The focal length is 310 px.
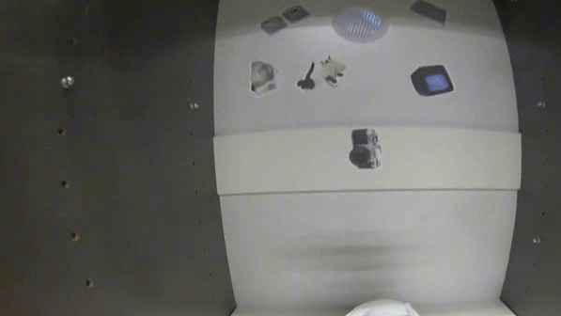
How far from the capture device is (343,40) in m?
0.322

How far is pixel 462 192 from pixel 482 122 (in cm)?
9.3

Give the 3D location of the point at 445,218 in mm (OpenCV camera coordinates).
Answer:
(174, 67, 286)

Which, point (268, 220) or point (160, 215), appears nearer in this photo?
point (160, 215)

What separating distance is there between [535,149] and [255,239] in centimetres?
32.4

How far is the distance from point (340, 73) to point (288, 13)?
0.114m

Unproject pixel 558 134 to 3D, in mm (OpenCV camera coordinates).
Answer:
(245, -47, 197)

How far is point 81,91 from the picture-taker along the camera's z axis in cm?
15.2

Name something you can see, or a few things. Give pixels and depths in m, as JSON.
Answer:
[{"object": "back wall", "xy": [366, 246], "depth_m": 0.302}, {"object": "white cross rail", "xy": [446, 160], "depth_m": 0.290}]

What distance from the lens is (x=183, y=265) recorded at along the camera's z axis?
0.241 meters

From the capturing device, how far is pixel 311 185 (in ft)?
1.042

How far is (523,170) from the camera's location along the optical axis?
10.25 inches

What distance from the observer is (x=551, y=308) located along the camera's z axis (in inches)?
6.51

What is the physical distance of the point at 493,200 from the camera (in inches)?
10.81

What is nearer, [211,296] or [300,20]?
[211,296]

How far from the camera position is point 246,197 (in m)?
0.331

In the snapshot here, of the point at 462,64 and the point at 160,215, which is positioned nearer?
the point at 160,215

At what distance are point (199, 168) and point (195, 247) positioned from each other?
0.087m
